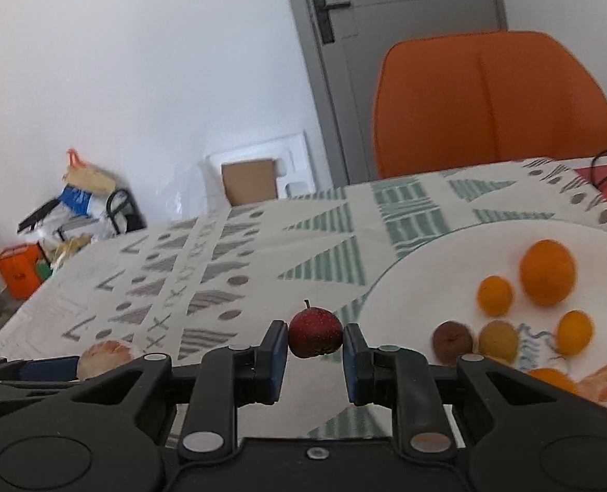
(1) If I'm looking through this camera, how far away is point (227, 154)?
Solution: Around 166.4 centimetres
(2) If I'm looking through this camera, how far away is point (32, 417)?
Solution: Around 5.4 centimetres
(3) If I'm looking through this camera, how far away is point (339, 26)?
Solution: Around 135.9 centimetres
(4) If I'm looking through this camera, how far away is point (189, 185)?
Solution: Around 158.0 centimetres
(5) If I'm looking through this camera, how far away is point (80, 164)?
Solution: Around 169.3 centimetres
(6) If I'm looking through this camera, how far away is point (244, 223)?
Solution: Around 44.5 centimetres
